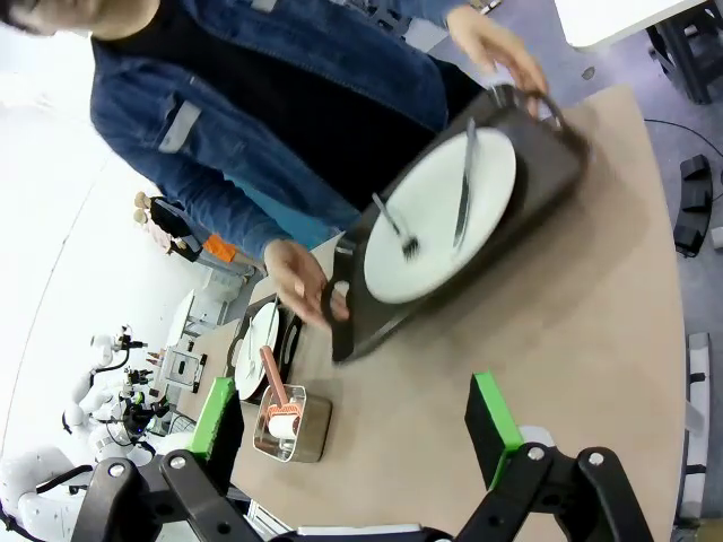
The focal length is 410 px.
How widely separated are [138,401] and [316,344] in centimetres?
66.2

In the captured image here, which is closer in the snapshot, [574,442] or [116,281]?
[574,442]

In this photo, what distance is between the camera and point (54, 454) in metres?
0.82

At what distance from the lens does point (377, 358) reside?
1.966 feet

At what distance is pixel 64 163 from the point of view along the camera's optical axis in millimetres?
4582

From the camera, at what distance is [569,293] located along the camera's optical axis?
37.2 centimetres

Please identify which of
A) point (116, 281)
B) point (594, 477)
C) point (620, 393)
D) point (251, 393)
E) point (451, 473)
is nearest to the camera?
point (594, 477)

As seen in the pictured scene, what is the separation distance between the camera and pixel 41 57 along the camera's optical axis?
3.39 meters

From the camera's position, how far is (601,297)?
1.112ft

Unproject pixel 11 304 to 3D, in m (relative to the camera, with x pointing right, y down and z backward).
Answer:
(-4.403, 0.317, -3.796)

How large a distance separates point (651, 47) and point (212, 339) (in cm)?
289.7

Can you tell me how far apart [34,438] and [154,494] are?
556.4 cm

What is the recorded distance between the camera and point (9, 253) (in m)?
3.88

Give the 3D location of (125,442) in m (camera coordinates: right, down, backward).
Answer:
(-0.697, 0.481, -1.005)

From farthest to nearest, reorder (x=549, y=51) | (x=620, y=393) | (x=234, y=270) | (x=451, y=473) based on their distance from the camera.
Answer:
1. (x=234, y=270)
2. (x=549, y=51)
3. (x=451, y=473)
4. (x=620, y=393)

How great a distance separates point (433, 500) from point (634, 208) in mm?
370

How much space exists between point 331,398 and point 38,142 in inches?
245.19

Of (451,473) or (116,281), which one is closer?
(451,473)

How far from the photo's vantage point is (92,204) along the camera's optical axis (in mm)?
4790

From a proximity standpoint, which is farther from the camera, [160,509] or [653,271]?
[653,271]

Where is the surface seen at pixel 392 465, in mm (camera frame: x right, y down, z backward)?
(38, 234, -478)

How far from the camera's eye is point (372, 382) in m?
0.59
